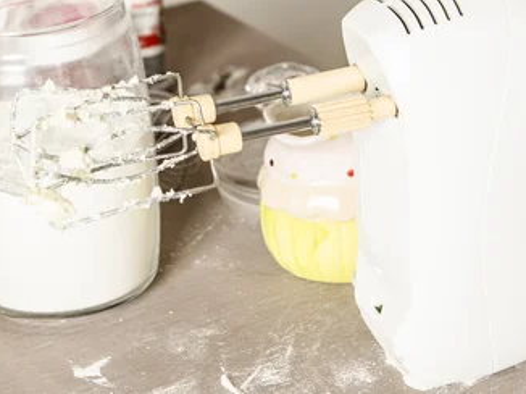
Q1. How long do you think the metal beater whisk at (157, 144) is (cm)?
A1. 17.4 centimeters, roughly.

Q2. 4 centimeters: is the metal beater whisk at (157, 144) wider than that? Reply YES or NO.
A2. YES

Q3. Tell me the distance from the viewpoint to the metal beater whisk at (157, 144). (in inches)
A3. Approximately 34.7 inches.

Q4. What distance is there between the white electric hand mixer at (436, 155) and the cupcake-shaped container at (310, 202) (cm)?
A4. I'd say 10.7 centimeters.

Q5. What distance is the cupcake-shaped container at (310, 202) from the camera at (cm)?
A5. That's 88.4 centimeters.

